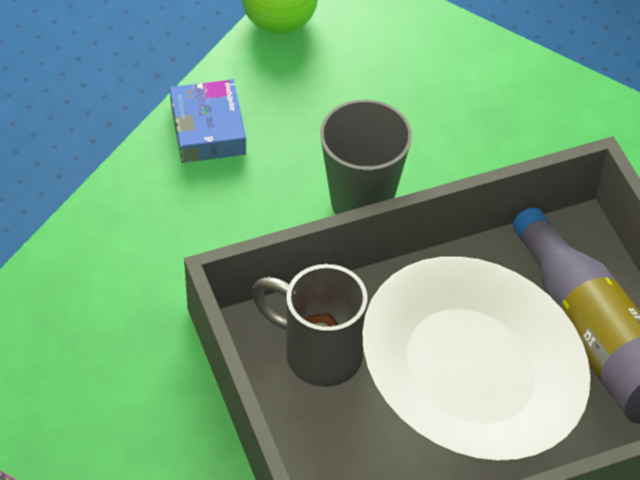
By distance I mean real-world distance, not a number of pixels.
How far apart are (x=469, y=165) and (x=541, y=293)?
20.5 centimetres

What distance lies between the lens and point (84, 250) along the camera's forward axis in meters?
1.57

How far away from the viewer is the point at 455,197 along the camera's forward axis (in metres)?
1.53

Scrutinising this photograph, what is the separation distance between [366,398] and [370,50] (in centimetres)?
40.1

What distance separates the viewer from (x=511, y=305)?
1469mm

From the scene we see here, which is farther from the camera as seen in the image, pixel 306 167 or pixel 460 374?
pixel 306 167

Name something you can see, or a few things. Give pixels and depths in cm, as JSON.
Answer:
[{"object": "mug", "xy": [309, 342], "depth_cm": 143.5}, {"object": "bottle", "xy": [589, 308], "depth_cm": 145.6}]

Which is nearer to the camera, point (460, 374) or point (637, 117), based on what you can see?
point (460, 374)

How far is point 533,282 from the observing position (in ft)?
5.09

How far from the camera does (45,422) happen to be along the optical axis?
146.0 cm

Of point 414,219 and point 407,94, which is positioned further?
point 407,94

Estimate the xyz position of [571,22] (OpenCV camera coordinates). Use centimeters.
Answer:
(37.7, -32.6, 263.7)

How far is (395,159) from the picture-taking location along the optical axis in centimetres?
151.3

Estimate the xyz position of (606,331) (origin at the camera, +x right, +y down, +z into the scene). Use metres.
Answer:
(0.234, 0.075, 1.436)

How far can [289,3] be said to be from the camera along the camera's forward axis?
168.2 cm

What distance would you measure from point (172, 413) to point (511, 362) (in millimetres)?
284

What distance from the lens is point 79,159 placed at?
2458 millimetres

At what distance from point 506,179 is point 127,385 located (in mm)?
372
